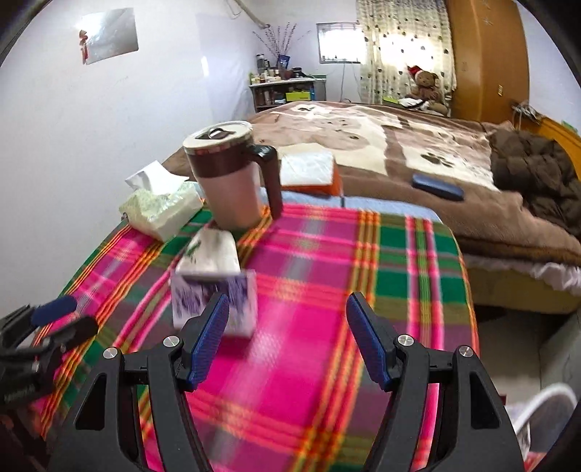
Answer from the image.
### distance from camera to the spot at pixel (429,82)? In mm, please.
Looks like 1422 mm.

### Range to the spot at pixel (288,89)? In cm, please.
192.0 cm from the camera.

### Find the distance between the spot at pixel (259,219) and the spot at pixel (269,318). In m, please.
Straight line: 0.151 m.

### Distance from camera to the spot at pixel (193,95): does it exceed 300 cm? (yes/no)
No

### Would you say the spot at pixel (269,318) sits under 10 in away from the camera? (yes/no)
Yes

